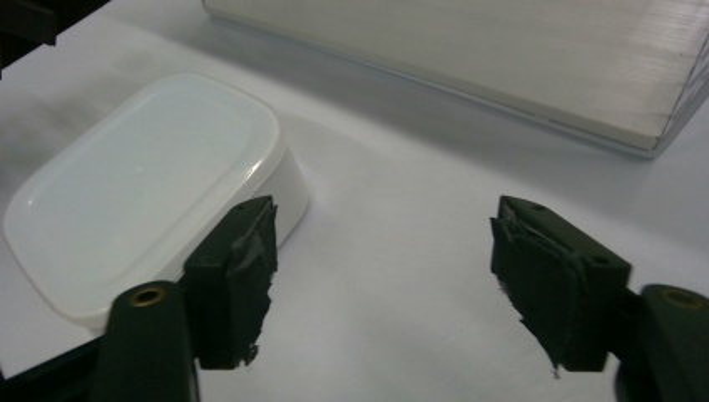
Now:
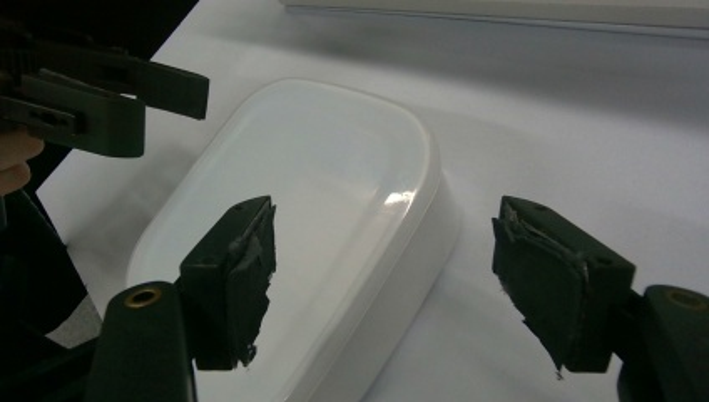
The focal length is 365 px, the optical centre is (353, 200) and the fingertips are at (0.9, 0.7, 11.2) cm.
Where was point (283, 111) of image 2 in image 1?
[177, 94]
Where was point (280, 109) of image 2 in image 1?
[175, 92]
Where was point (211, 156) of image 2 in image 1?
[107, 120]
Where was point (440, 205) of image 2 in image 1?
[290, 181]
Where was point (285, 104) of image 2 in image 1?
[180, 89]
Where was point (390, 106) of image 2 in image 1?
[258, 104]
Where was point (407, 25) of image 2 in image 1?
[304, 54]
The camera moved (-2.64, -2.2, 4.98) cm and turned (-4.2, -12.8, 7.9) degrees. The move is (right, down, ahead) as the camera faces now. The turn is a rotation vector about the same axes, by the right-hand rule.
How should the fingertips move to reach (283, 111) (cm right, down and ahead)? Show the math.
In image 1: (177, 94)
Lens distortion: small
With the camera's turn undone = (177, 94) rotated by (4.2, 12.8, -7.9) degrees = (253, 93)
Parallax in x = 253 − 283 = -30 px
Pixels from centre = 253 − 353 = -100 px
Depth = (focal length × move right − pixels from centre × move ahead) ÷ parallax = (365 × (-2.64) − (-100) × 4.98) ÷ (-30) = (-963.6 − (-498)) ÷ (-30) = -465.6 ÷ (-30) = 15.5 cm
Right of the camera = (x − centre x) × depth ÷ focal length = (283 − 353) × 15.5 ÷ 365 = -3.0 cm
Down from the camera = (y − centre y) × depth ÷ focal length = (111 − 200) × 15.5 ÷ 365 = -3.8 cm
Offset = (right, down, depth) − fingertips = (-3.0, -3.8, 15.5) − (0.9, 0.7, 11.2) = (-3.9, -4.5, 4.3) cm
Between the fingers? no
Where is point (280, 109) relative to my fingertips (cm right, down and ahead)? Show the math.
In image 1: (175, 92)
Lens distortion: small
With the camera's turn undone = (175, 92) rotated by (4.2, 12.8, -7.9) degrees = (251, 91)
Parallax in x = 251 − 280 = -29 px
Pixels from centre = 251 − 353 = -102 px
Depth = (focal length × move right − pixels from centre × move ahead) ÷ parallax = (365 × (-2.64) − (-102) × 4.98) ÷ (-29) = (-963.6 − (-507.96)) ÷ (-29) = -455.64 ÷ (-29) = 15.7 cm
Right of the camera = (x − centre x) × depth ÷ focal length = (280 − 353) × 15.7 ÷ 365 = -3.1 cm
Down from the camera = (y − centre y) × depth ÷ focal length = (109 − 200) × 15.7 ÷ 365 = -3.9 cm
Offset = (right, down, depth) − fingertips = (-3.1, -3.9, 15.7) − (0.9, 0.7, 11.2) = (-4.0, -4.6, 4.5) cm
Between the fingers? no
